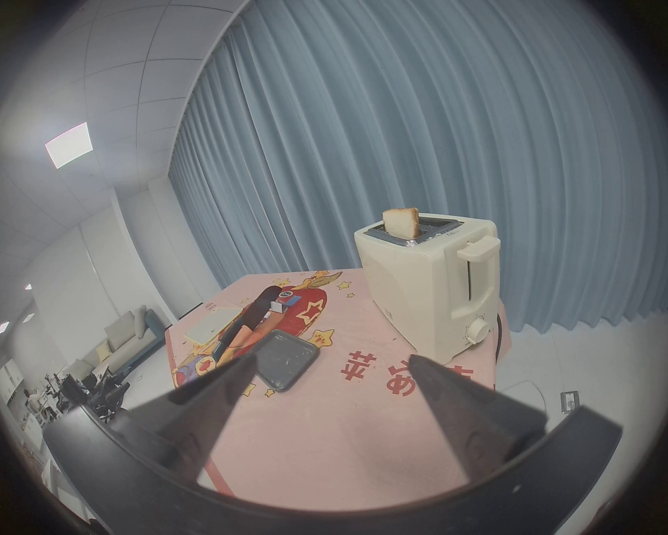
Input: The surface at (x=270, y=190) — depth? Use a full sentence.
Output: The distance from the camera to the surface at (x=270, y=190) comes out to 124.1 cm.
Input: Range to the surface at (x=320, y=155)? Use a full sentence.
Output: The distance from the camera to the surface at (x=320, y=155) comes out to 90.4 cm.
Input: How far is the surface at (x=266, y=407) from where the picture was taken? Use a full sentence.
Output: The distance from the camera to the surface at (x=266, y=407) is 22.6 cm.
Input: depth of the surface at (x=454, y=268)
Use a full sentence.
Output: The z-distance from the camera to the surface at (x=454, y=268) is 16.0 cm.
Input: What's the camera's distance to the surface at (x=409, y=256)? Use a full sentence.
Output: The estimated depth of the surface at (x=409, y=256) from the camera is 17.5 cm.
Input: What's the camera's distance to the surface at (x=333, y=165)? Use a full sentence.
Output: The surface at (x=333, y=165) lies at roughly 91.3 cm from the camera.
Input: In this picture, how far from the camera is the surface at (x=274, y=126)? Use a full sentence.
Output: Measured from the camera, the surface at (x=274, y=126) is 98.2 cm away.
